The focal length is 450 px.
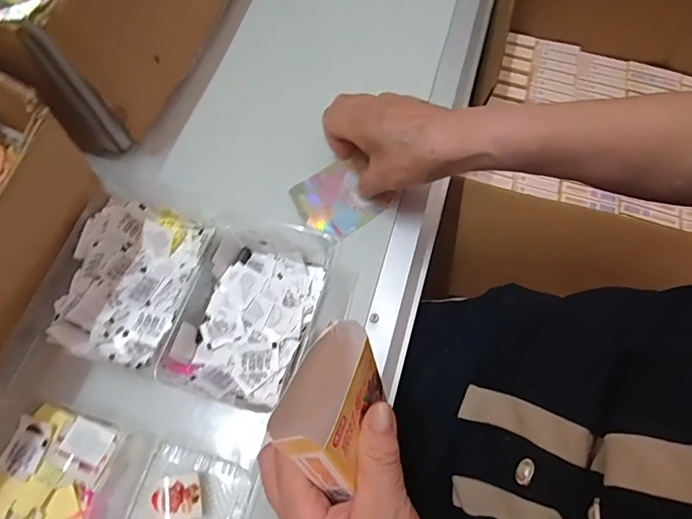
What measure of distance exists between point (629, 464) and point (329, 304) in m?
0.23

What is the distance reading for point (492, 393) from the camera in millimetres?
350

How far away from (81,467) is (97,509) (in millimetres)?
32

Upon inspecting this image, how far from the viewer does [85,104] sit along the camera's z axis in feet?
1.20

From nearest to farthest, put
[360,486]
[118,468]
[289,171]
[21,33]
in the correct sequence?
[360,486] < [21,33] < [118,468] < [289,171]

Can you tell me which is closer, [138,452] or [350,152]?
[138,452]

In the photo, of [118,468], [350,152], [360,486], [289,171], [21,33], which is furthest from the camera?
[289,171]

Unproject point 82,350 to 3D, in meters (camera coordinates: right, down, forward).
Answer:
(-0.198, 0.068, 0.336)

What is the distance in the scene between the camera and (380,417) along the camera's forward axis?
24.0 cm

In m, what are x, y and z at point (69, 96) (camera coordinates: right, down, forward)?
(-0.220, -0.129, 0.357)

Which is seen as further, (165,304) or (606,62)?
(606,62)

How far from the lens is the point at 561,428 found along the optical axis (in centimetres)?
29.5

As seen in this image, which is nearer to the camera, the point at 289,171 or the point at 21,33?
the point at 21,33

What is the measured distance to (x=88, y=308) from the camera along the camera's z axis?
0.35 m

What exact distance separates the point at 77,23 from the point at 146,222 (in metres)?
0.15

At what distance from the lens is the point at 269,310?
14.23 inches

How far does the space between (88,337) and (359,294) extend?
0.22m

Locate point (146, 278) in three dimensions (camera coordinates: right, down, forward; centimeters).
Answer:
(-16.1, 1.5, 36.2)

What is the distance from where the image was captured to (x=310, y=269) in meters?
0.38

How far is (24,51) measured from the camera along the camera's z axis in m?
0.31

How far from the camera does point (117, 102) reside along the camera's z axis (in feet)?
1.21

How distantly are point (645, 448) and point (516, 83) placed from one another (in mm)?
603

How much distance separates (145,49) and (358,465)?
375 millimetres
